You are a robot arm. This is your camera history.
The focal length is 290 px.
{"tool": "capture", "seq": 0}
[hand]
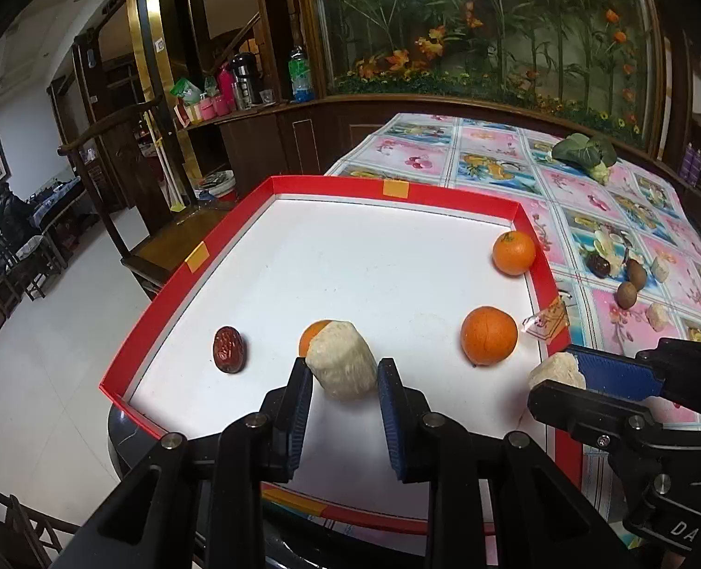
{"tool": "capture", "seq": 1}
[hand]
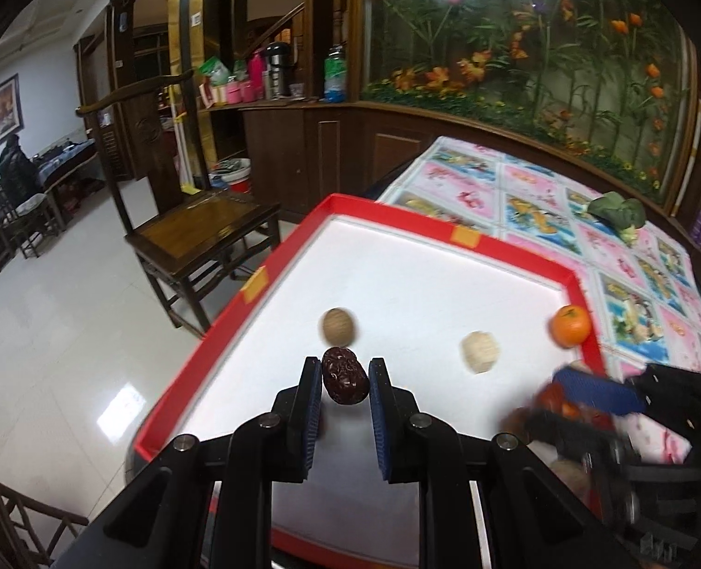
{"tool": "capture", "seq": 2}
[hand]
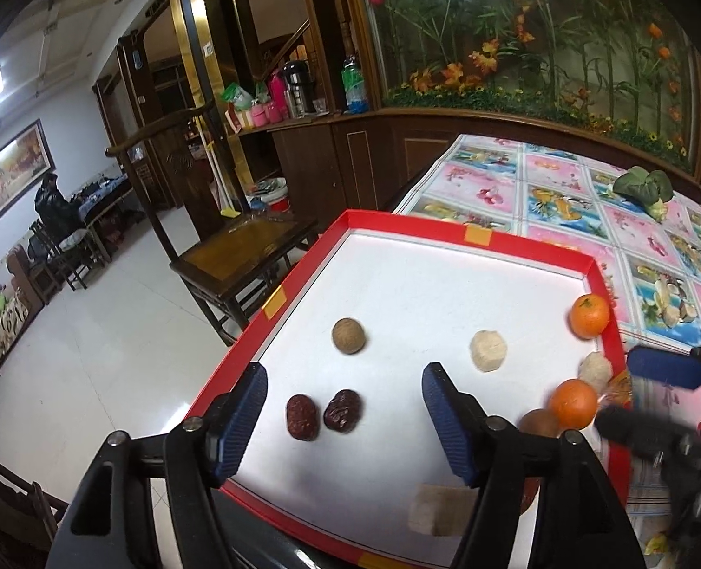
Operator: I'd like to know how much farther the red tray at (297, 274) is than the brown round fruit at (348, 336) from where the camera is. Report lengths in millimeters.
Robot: 47 millimeters.
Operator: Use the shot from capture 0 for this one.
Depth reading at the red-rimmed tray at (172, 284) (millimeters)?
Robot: 178 millimeters.
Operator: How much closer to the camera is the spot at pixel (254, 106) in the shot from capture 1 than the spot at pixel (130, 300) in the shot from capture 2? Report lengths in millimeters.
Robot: 453 millimeters.
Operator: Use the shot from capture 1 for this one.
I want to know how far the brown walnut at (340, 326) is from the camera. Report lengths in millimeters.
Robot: 166 millimeters.
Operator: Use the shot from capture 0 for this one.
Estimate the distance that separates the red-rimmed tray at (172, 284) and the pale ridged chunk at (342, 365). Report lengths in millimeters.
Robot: 147 millimeters.
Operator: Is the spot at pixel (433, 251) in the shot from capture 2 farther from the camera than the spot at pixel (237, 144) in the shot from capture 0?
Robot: No.
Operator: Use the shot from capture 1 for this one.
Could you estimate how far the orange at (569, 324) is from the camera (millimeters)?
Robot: 174 millimeters.
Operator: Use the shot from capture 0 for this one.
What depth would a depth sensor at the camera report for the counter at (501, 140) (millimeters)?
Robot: 468 millimeters.
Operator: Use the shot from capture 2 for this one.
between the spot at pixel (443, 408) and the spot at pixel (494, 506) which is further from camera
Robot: The spot at pixel (443, 408).
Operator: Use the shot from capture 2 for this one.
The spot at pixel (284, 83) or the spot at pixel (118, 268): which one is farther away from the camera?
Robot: The spot at pixel (118, 268).
